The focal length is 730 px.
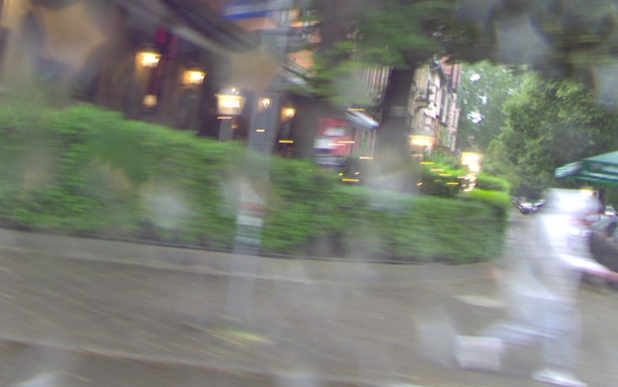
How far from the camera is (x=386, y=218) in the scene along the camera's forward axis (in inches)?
417

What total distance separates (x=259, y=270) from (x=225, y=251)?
506mm

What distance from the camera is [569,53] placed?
11.5m

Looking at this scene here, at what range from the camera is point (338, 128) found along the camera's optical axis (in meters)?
9.96

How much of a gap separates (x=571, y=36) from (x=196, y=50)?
5.36 metres

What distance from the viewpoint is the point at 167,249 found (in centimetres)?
873

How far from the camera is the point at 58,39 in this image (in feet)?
37.2

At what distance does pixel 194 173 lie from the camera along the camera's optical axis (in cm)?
875

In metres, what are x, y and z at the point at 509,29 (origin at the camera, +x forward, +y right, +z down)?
(13.55, 3.50, -2.83)

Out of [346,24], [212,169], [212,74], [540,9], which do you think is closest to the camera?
[212,169]

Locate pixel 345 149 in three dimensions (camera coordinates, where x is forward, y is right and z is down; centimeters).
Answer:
(1020, 47, -58)

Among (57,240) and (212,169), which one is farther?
(212,169)

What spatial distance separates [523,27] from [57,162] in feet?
24.0

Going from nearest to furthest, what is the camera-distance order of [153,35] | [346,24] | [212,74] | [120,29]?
1. [346,24]
2. [120,29]
3. [153,35]
4. [212,74]

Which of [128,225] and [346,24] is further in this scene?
[346,24]

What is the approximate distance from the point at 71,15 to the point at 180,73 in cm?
467

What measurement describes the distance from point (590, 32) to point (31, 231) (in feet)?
28.7

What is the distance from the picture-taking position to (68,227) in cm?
835

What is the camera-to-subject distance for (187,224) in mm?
8763

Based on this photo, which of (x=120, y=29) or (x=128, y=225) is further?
(x=120, y=29)

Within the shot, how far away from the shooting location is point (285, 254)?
9.61 m

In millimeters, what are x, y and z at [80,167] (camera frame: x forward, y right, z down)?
(8176, -2655, -276)

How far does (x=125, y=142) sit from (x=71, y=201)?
92cm
